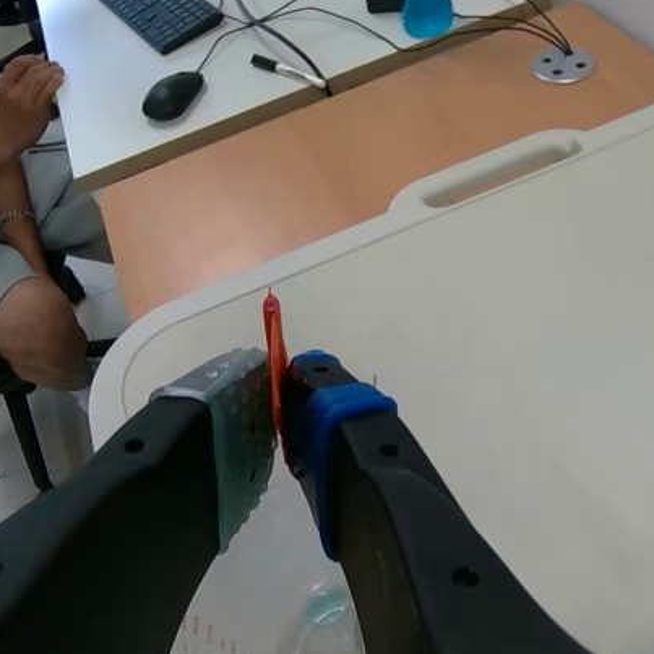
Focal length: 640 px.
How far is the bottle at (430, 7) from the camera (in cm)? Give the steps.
True size ≈ 6.1 cm
Edges: (404, 7), (451, 7)
Apparent size = 451 − 404 = 47 px
Distance from the camera = focal length × true size ÷ apparent size = 640 × 6.1 ÷ 47 = 83.1 cm
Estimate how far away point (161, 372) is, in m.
0.339
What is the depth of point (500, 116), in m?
0.738
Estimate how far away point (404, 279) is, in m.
0.348
